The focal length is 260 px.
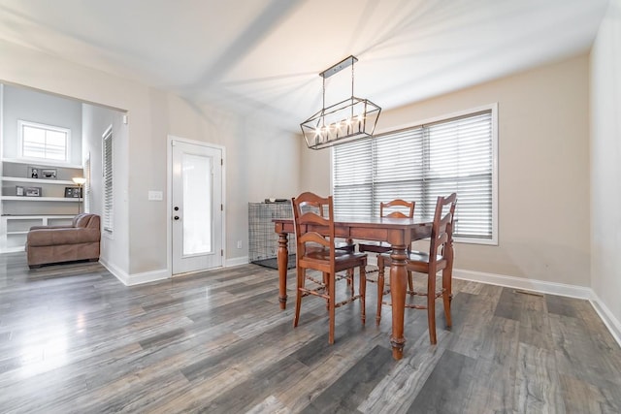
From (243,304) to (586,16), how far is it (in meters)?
3.91

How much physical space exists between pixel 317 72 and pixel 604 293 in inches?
137

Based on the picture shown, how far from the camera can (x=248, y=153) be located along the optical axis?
455 cm

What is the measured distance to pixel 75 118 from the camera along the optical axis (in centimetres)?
674

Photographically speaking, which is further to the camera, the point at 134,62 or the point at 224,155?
the point at 224,155

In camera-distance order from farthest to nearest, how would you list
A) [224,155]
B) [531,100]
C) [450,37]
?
1. [224,155]
2. [531,100]
3. [450,37]

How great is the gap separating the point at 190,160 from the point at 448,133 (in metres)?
3.73

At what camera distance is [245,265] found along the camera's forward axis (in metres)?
4.30

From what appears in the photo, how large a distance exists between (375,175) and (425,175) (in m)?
0.83

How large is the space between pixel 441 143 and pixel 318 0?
256 centimetres

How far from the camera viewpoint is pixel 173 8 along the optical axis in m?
2.05

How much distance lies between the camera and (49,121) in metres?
6.40

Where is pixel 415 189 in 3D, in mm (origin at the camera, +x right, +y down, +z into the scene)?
(1597, -265, 3918)

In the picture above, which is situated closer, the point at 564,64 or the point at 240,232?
the point at 564,64

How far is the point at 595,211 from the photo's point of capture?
2465mm

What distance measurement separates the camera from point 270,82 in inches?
129

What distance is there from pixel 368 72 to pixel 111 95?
3073 mm

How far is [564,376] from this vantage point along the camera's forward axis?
144 cm

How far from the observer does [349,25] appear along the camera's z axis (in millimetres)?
2238

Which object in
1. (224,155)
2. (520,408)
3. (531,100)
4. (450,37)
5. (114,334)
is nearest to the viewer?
(520,408)

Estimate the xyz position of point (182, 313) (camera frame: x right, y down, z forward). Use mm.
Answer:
(-1150, 962, 2328)

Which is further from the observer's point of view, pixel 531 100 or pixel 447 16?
pixel 531 100

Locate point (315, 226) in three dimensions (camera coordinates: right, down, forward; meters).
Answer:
(0.04, 0.16, 2.11)
